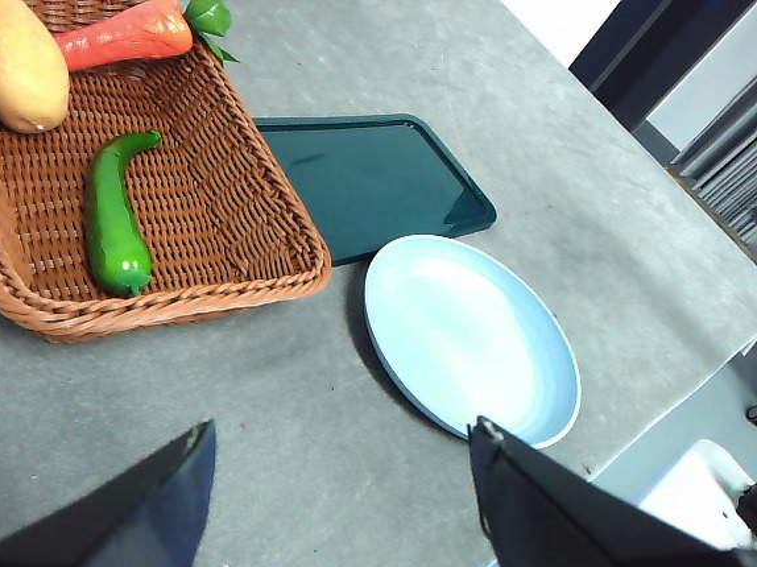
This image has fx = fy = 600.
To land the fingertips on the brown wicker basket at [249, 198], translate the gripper 6.6 cm left, 0.4 cm up and 30.1 cm forward.
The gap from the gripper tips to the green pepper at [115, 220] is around 26.7 cm.
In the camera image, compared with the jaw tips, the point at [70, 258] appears higher.
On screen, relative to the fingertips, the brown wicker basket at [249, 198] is higher.
